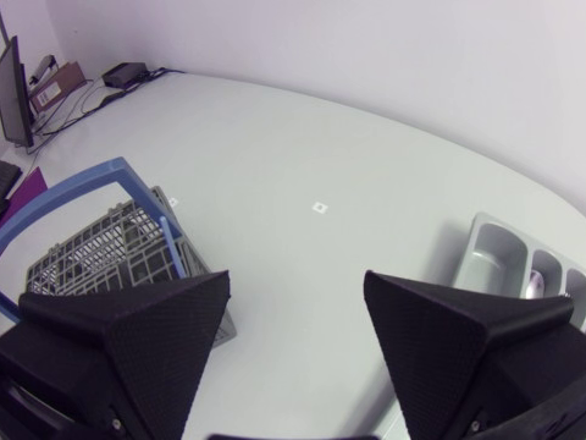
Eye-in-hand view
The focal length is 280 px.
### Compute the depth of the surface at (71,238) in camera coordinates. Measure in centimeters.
23.6

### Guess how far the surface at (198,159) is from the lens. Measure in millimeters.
479

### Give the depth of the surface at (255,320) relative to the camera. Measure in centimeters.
29.8

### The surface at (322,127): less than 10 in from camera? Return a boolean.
False

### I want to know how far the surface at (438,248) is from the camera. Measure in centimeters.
32.5

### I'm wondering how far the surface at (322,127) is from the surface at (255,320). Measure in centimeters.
36.2

